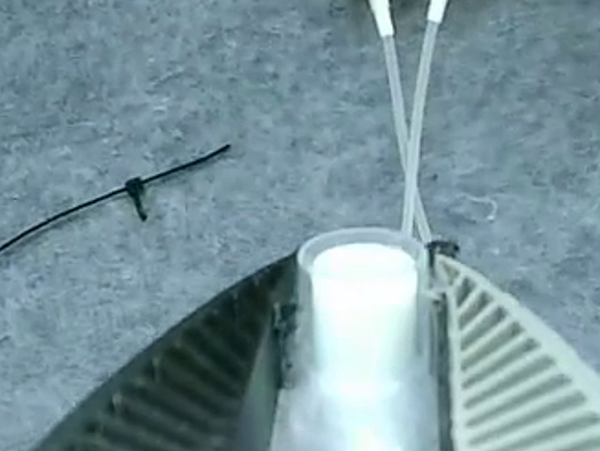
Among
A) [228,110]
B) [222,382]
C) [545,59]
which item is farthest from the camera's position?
[228,110]

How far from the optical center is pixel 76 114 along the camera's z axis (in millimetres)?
267

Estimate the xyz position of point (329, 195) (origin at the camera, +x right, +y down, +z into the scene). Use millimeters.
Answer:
(9, -9, 254)

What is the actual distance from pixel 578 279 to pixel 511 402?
15.6 centimetres

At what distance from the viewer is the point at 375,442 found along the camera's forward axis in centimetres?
12.6

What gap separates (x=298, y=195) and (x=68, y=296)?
0.09 m

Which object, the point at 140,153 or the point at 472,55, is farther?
the point at 140,153

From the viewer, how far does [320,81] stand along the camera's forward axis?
24.7 cm

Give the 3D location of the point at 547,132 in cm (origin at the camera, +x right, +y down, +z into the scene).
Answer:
(7.2, -2.7, 23.5)

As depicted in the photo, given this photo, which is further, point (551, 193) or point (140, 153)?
point (140, 153)

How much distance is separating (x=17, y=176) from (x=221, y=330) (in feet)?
0.59

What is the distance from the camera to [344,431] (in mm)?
127

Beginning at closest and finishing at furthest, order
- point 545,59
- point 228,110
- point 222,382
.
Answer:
point 222,382 < point 545,59 < point 228,110

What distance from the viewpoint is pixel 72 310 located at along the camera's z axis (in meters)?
0.28

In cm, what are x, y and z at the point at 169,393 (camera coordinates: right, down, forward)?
(-1.6, 2.1, 10.5)

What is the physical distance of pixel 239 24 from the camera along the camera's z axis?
9.79 inches

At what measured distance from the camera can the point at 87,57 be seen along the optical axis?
0.26m

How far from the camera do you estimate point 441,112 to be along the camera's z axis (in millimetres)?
241

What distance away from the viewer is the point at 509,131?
0.24m

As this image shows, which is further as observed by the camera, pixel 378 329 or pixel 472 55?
pixel 472 55

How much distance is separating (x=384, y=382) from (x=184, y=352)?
3.1 cm

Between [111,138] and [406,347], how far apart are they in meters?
0.17

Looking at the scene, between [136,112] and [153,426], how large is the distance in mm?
178
